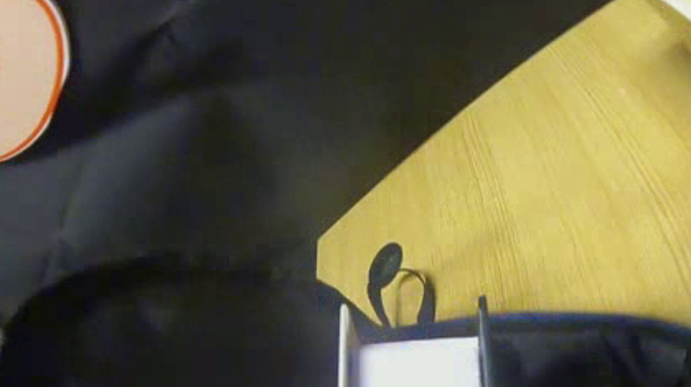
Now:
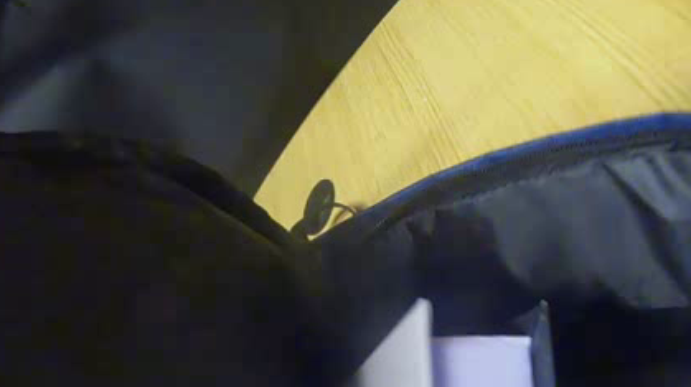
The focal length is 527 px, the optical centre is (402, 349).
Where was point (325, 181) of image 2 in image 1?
[394, 245]
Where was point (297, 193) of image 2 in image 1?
[367, 245]
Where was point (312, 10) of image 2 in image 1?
[416, 91]
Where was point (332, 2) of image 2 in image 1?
[433, 86]
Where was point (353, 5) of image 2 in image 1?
[450, 92]
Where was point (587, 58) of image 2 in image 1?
[630, 201]
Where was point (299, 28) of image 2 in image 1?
[401, 105]
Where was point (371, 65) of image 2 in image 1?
[454, 148]
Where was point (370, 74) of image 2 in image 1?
[450, 156]
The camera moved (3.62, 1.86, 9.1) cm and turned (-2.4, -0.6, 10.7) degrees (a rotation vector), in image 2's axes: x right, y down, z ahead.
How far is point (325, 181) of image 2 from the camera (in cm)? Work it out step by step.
Same point in image 1: (394, 245)
Lens distortion: too large to triangulate
Depth by eye: about 41.8 cm
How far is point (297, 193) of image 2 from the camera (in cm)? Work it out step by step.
Same point in image 1: (367, 245)
Lens distortion: too large to triangulate
Depth by eye: about 45.2 cm
